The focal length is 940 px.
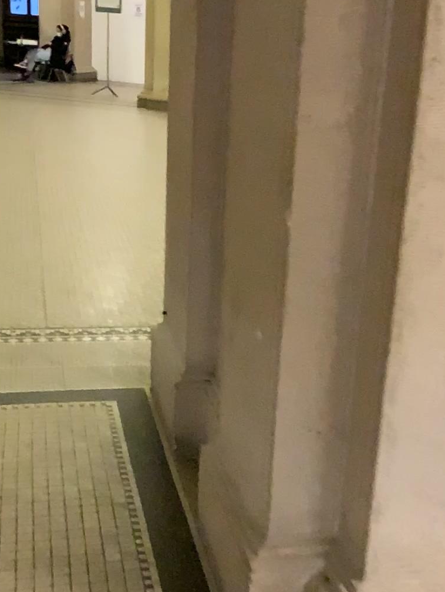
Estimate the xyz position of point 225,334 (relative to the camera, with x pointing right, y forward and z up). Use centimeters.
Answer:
(1, 236, -10)

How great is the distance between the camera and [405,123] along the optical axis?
170 cm

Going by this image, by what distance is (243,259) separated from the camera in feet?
7.22

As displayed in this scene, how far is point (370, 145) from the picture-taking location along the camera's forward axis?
1.84 m

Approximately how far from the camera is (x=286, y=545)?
2040 mm

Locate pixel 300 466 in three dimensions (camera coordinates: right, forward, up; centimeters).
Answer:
(17, 200, -37)

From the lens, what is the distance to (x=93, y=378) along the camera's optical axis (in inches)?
146

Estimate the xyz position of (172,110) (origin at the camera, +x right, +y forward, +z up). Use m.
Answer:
(-0.17, 3.18, 0.62)

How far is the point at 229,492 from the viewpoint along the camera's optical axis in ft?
7.62

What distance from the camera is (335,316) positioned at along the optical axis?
6.34 ft

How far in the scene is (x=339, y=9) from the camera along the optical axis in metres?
1.75

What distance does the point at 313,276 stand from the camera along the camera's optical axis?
1892mm
